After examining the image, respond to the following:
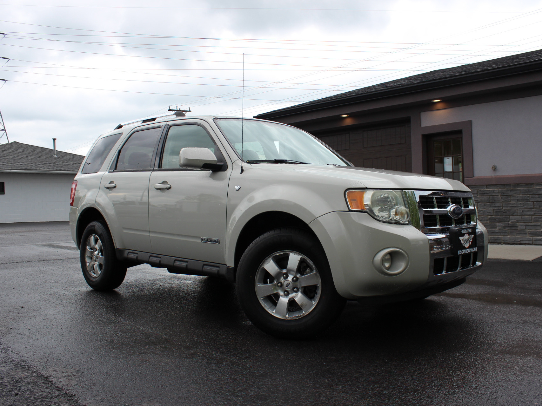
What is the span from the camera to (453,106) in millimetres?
10617

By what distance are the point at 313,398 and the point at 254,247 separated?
142 centimetres

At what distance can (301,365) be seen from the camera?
3161 mm

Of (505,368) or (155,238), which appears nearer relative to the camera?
(505,368)

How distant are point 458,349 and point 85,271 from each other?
4.36 m

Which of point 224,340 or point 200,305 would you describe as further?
point 200,305

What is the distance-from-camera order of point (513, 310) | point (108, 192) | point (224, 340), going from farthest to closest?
point (108, 192) > point (513, 310) > point (224, 340)

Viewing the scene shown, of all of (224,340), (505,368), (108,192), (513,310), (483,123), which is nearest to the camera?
(505,368)

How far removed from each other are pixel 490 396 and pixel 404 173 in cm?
197

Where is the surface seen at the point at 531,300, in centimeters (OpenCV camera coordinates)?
(277, 104, 499)

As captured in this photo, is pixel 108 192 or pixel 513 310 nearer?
pixel 513 310

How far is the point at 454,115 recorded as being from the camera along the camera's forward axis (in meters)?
10.6

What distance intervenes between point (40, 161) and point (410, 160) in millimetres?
24266

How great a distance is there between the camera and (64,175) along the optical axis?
28582mm

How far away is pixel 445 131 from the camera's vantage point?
10790 mm

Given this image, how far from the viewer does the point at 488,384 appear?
9.18 ft

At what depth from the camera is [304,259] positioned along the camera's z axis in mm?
3629

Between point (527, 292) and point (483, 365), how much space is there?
9.01 feet

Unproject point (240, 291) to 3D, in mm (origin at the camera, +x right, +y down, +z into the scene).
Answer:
(-250, 720, 3834)

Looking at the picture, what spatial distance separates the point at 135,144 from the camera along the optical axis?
18.0ft

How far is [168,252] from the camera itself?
15.5 ft

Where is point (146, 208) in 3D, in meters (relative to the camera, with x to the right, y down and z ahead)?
(-1.29, 0.05, 4.91)

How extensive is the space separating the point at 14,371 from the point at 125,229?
226 centimetres
